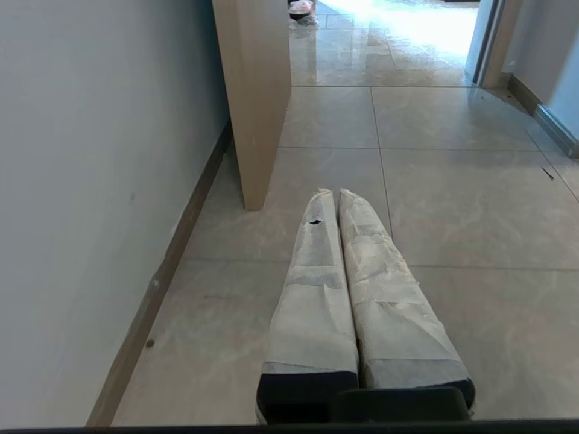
[INFO] farthest of the spot at pixel (409, 78) and the spot at pixel (88, 272): The spot at pixel (409, 78)
[INFO] depth reading for the spot at pixel (143, 122): 906 mm
[INFO] the spot at pixel (93, 20) vs the spot at pixel (427, 62) nearer: The spot at pixel (93, 20)
[INFO] the spot at pixel (508, 353) depth: 836 mm
[INFO] camera range to the spot at pixel (534, 374): 798 mm
